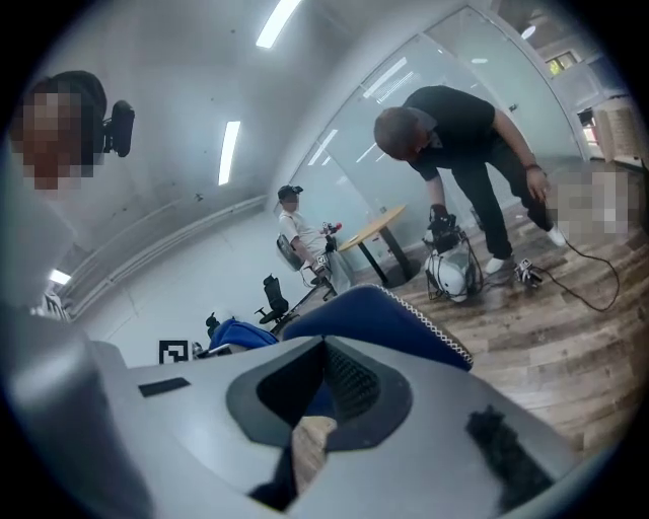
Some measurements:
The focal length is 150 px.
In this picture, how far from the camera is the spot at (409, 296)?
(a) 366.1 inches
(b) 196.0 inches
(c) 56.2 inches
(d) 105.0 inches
c
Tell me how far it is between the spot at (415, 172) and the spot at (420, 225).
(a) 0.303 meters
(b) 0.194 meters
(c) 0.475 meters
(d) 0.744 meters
d
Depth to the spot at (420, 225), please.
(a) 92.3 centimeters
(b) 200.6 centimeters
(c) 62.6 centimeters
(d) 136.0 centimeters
b
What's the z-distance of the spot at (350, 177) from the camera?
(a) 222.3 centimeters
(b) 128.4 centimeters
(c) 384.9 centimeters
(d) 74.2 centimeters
a
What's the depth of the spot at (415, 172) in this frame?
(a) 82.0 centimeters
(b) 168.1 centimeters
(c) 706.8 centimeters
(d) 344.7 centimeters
b
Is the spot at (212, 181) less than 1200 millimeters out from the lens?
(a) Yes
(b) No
b
